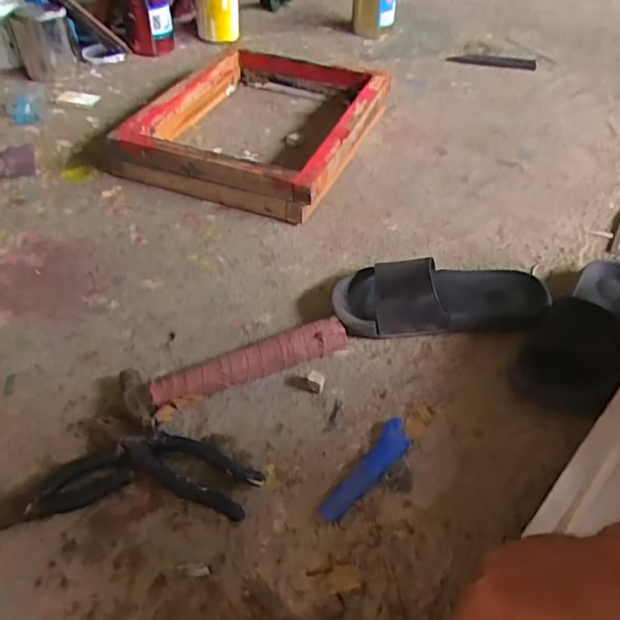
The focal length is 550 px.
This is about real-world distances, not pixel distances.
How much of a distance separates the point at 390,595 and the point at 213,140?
80.8 cm

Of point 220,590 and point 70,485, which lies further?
point 70,485

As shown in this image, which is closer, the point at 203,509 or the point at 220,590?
the point at 220,590

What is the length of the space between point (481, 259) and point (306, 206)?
0.854ft

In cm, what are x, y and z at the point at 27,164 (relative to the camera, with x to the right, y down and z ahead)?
(-46.2, -23.8, 90.1)

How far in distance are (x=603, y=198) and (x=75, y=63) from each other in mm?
1035

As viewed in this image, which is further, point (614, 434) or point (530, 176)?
point (530, 176)

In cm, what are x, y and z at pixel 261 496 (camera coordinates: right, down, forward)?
(-4.8, 18.4, 54.4)

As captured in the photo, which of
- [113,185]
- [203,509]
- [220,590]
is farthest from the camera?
[113,185]

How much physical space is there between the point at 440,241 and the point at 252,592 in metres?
0.530

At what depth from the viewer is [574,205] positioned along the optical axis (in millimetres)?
883

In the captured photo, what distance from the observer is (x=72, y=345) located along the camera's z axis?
2.183 feet

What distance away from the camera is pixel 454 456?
57.4 cm

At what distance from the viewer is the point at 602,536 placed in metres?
0.360

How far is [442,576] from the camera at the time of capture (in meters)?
0.494

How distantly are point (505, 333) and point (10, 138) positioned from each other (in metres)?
0.867

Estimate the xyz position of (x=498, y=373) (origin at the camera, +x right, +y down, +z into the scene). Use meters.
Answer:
(0.223, 0.075, 0.652)

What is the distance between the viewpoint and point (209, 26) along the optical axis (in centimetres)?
131.4

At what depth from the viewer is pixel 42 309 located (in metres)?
0.699

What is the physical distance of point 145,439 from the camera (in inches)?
22.49

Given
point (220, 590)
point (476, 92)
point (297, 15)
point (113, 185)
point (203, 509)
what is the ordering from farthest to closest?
point (297, 15)
point (476, 92)
point (113, 185)
point (203, 509)
point (220, 590)

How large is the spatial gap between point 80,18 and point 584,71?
105.5 cm

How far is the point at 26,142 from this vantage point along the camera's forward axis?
93.4cm
